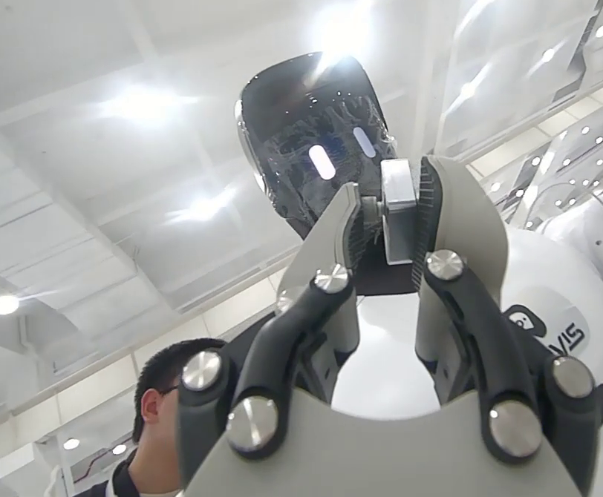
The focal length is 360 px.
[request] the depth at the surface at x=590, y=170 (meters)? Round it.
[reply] 4.88 meters
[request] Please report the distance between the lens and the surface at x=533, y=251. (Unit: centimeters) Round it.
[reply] 31 centimeters
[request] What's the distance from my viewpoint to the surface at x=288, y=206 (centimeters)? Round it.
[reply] 39 centimeters
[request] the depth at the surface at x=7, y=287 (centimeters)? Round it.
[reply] 420 centimeters
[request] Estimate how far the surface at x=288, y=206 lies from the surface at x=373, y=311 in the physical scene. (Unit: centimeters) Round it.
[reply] 14 centimeters
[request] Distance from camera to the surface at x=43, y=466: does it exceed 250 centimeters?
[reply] yes
